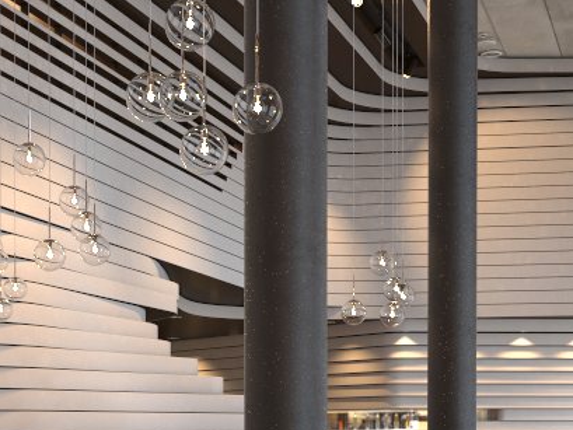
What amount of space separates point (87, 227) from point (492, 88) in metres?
12.0

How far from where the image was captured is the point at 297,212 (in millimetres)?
5539

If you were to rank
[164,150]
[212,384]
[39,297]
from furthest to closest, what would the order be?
1. [164,150]
2. [212,384]
3. [39,297]

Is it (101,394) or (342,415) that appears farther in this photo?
(342,415)

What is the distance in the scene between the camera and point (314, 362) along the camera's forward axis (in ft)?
17.9

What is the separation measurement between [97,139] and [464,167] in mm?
3635

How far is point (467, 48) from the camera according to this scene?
10.1 metres

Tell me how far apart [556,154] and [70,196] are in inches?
479

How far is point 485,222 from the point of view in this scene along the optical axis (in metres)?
17.8

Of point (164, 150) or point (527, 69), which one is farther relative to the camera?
point (527, 69)

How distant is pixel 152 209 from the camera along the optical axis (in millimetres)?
12832

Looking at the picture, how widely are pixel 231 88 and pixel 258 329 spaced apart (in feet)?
33.4

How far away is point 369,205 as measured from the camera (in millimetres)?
17962

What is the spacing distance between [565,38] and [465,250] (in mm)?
7869

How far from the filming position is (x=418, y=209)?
17906 millimetres

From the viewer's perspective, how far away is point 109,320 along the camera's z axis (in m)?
11.4

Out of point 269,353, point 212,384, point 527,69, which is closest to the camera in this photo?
point 269,353

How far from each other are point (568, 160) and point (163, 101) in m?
14.2

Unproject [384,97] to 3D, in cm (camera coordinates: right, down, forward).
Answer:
(134, -158, 1793)

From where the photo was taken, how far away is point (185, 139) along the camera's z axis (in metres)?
4.33

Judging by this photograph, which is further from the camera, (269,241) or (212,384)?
(212,384)

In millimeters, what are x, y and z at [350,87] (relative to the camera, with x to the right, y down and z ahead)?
(853, -1679, 17524)

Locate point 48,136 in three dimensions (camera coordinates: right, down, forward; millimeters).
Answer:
(-2041, -669, 10780)
